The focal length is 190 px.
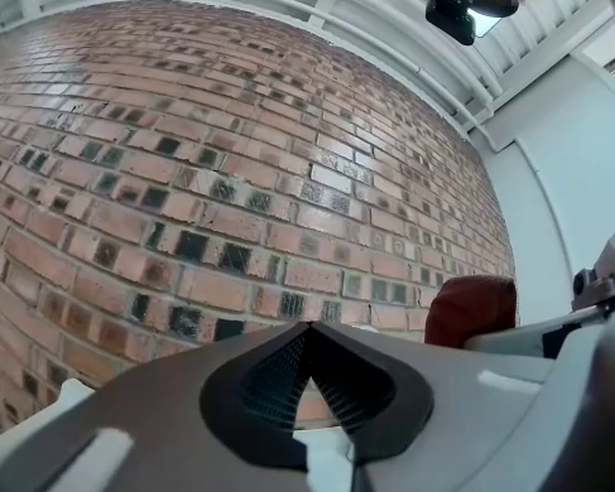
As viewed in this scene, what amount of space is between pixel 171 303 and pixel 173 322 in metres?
0.030

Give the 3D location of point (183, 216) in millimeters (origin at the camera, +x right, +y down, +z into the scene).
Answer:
(-220, -51, 299)

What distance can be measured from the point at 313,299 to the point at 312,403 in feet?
0.653

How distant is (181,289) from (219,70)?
624 mm

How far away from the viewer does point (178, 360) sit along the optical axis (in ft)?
0.209

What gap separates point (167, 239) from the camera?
0.281 meters

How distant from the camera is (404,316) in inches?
17.02

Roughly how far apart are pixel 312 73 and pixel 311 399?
3.228 ft

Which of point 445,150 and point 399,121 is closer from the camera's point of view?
point 399,121

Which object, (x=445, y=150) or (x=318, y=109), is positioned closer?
(x=318, y=109)

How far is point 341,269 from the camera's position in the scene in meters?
0.397

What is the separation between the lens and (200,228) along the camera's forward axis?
0.308m

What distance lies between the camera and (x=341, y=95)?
0.591 meters

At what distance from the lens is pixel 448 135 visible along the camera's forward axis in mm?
1009

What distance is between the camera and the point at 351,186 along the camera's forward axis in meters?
0.470

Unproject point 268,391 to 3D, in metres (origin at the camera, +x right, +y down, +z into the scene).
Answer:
(-0.017, 0.064, 0.072)

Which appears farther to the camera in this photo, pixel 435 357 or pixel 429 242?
pixel 429 242

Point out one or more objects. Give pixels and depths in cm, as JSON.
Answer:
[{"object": "cloth", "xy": [470, 309], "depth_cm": 12.0}]
